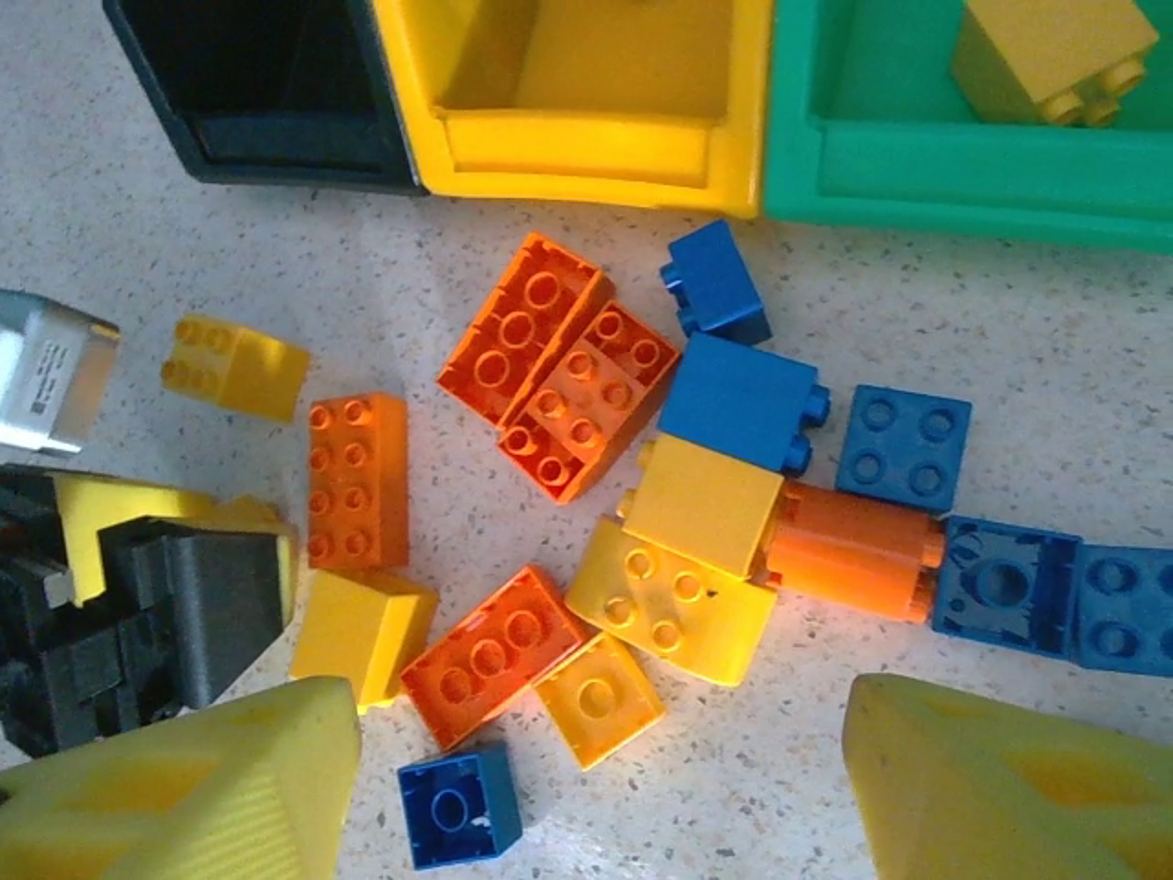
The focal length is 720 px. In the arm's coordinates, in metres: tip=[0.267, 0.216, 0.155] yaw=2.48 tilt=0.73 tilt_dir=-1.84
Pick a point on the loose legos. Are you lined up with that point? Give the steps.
Loose legos: pixel (559, 395)
Going straight down, the gripper lands at: (740, 645)
Error right in the image ~ -0.052 m
Error up in the image ~ 0.080 m
Image right, in the arm's axes = (cos(yaw), sin(yaw)) = (cos(2.48), sin(2.48)) = (-0.789, 0.614)
Image up, in the arm's axes = (-sin(yaw), cos(yaw)) = (-0.614, -0.789)
Move = error right * image right + error up * image up = -0.052 * (-0.789, 0.614) + 0.080 * (-0.614, -0.789) = (-0.008, -0.095) m
Target = tip + move = (0.267, 0.216) + (-0.008, -0.095) = (0.259, 0.121) m
Distance to move = sqrt((-0.008)**2 + (-0.095)**2) = 0.095 m
Lined up (within 0.02 m)? 0.095 >= 0.02, so no
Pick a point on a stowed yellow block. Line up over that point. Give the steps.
Stowed yellow block: pixel (1045, 46)
Going straight down, the gripper lands at: (740, 645)
Error right in the image ~ 0.094 m
Error up in the image ~ 0.158 m
Image right, in the arm's axes = (cos(yaw), sin(yaw)) = (cos(2.48), sin(2.48)) = (-0.789, 0.614)
Image up, in the arm's axes = (-sin(yaw), cos(yaw)) = (-0.614, -0.789)
Move = error right * image right + error up * image up = 0.094 * (-0.789, 0.614) + 0.158 * (-0.614, -0.789) = (-0.171, -0.067) m
Target = tip + move = (0.267, 0.216) + (-0.171, -0.067) = (0.096, 0.149) m
Distance to move = sqrt((-0.171)**2 + (-0.067)**2) = 0.184 m
Lined up to begin with (within 0.02 m)? 0.184 >= 0.02, so no
